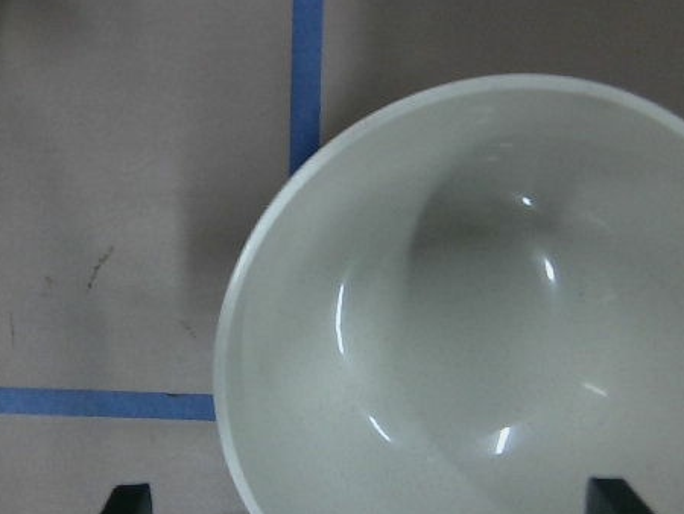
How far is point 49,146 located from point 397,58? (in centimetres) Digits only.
11.9
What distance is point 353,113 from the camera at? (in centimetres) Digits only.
23.4
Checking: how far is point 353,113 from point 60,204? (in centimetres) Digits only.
10.4
